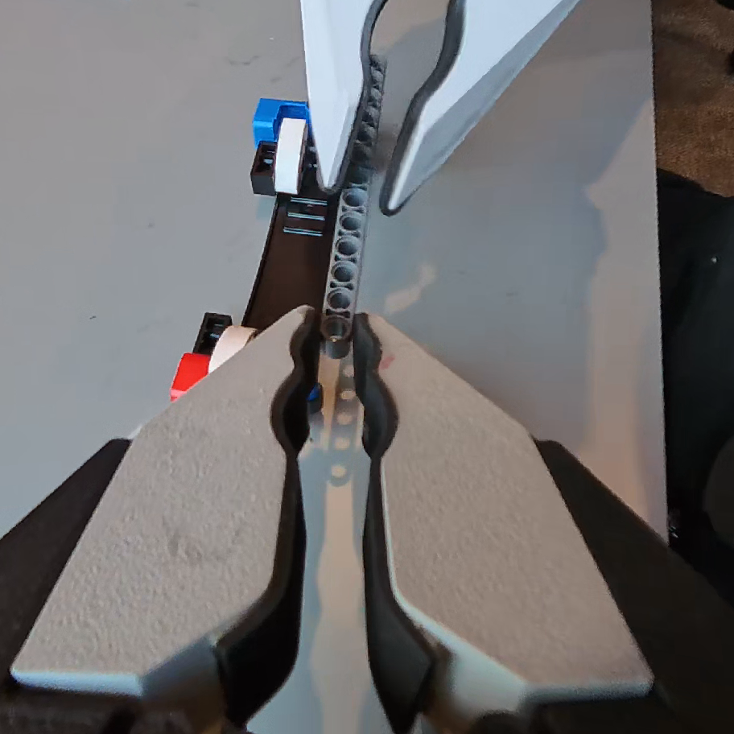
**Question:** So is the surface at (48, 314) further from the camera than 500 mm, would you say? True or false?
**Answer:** false

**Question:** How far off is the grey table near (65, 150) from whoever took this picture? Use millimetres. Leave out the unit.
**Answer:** 250

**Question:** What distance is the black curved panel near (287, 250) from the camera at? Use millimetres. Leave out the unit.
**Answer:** 223

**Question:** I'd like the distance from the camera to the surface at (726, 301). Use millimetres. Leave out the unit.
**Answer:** 198

